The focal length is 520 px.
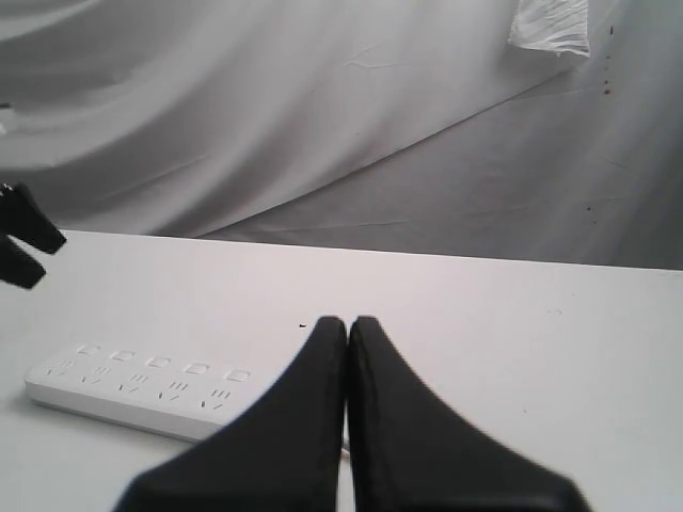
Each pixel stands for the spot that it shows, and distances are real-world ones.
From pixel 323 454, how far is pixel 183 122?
4.738 feet

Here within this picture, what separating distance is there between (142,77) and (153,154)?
8.14 inches

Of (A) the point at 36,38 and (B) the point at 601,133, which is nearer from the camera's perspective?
(B) the point at 601,133

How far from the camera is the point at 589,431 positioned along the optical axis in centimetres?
41.3

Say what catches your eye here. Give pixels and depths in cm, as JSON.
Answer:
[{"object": "strip", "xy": [140, 389], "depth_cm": 44.9}]

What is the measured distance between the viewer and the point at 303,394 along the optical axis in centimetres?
8.1

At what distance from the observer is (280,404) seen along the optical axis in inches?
3.07

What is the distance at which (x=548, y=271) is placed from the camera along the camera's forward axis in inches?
26.19

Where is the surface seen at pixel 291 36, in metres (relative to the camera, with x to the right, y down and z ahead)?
(-0.114, -0.457, 1.234)

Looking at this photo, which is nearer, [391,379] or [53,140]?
[391,379]

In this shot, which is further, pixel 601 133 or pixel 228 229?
pixel 228 229

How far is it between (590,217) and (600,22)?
402mm

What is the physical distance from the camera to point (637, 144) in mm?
1079

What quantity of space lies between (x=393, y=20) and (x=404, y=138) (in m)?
0.258

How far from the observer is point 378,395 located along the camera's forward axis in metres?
0.081

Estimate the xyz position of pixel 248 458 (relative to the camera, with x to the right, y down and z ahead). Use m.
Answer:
(-0.011, 0.026, 0.061)

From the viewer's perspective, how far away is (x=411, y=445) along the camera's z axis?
0.066 meters

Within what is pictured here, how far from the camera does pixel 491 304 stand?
0.599 metres
